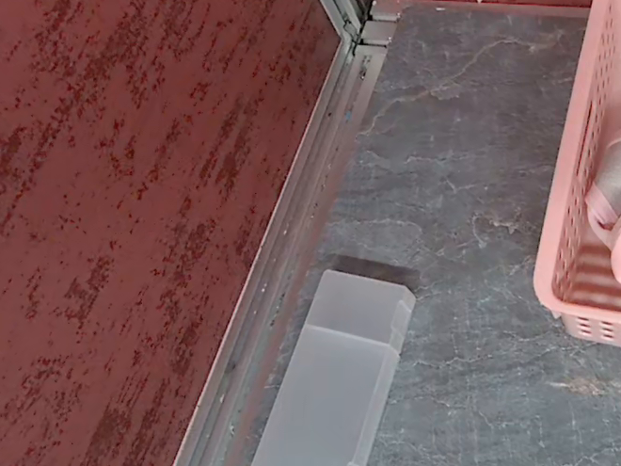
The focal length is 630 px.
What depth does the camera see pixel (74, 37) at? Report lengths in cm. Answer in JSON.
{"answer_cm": 43.0}
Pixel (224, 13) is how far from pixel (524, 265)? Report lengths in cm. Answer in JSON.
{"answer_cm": 30.1}
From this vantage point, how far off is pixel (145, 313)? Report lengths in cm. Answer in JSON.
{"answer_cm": 51.7}
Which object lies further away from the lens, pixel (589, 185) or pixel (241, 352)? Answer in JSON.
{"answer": "pixel (241, 352)"}
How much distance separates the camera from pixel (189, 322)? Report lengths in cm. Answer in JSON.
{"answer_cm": 55.7}
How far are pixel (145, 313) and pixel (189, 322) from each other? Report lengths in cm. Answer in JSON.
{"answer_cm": 4.8}
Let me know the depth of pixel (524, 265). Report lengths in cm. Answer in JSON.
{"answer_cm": 45.4}
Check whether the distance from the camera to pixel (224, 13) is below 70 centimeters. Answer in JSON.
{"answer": true}
